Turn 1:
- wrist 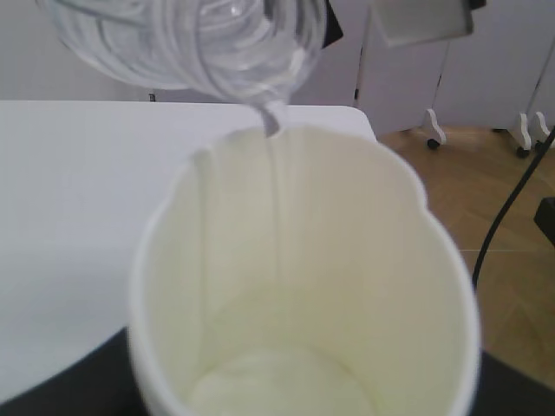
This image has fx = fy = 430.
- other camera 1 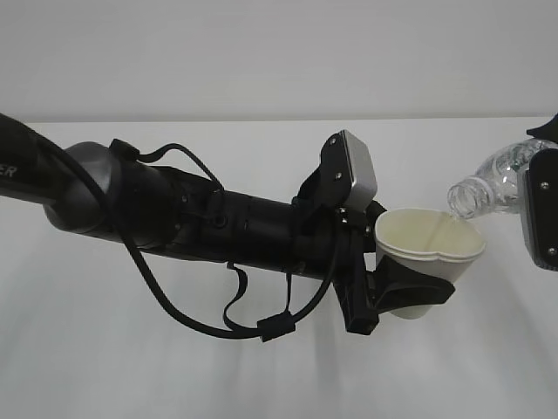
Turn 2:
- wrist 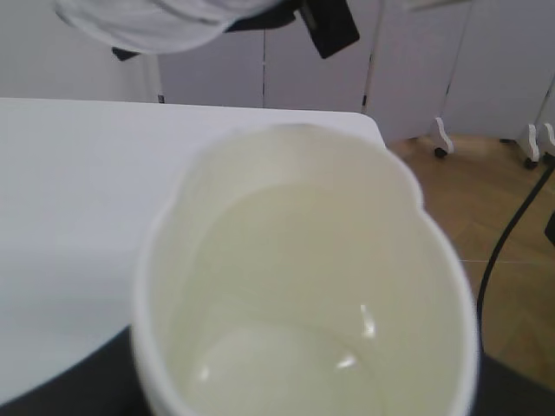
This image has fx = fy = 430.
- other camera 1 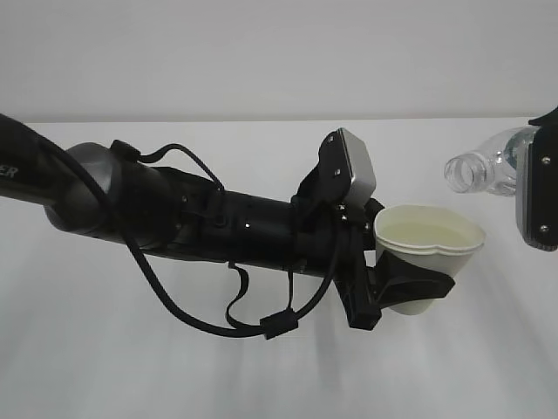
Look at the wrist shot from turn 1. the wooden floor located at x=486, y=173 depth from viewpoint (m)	1.75
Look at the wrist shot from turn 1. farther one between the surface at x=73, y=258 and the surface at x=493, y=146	surface at x=493, y=146
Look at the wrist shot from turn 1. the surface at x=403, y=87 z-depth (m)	1.78
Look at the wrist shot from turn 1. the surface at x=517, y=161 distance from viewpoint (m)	1.83
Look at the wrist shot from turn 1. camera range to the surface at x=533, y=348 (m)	1.10
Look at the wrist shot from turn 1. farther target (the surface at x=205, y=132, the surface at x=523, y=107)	surface at x=523, y=107
